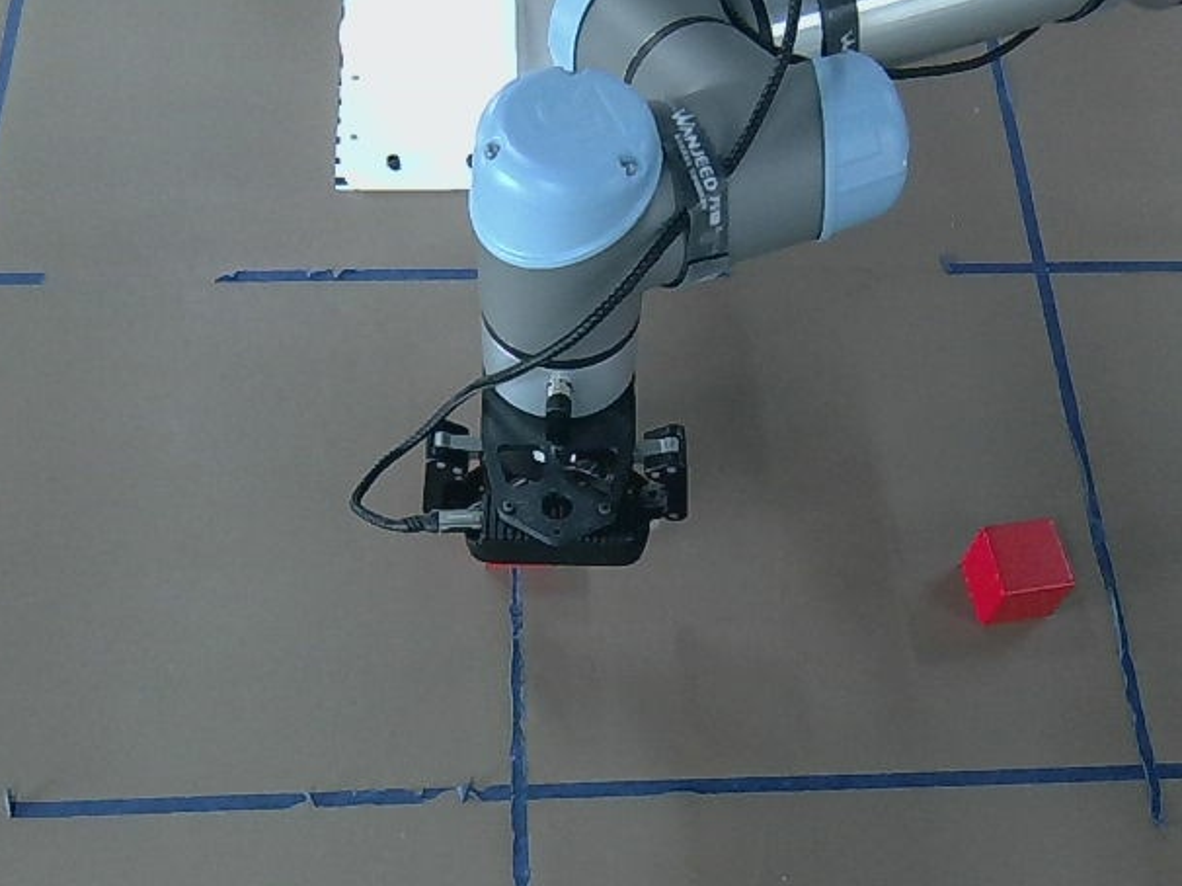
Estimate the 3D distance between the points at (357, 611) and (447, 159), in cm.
37.5
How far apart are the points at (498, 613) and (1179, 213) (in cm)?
63.1
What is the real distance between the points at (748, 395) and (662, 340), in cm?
7.5
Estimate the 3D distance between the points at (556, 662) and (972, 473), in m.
0.326
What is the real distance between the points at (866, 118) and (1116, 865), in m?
0.494
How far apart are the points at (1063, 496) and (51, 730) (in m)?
0.690
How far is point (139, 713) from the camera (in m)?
0.846
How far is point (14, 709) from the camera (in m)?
0.845
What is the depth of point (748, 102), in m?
0.569
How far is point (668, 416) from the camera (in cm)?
95.3
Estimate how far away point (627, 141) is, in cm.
52.9
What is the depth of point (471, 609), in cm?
88.3
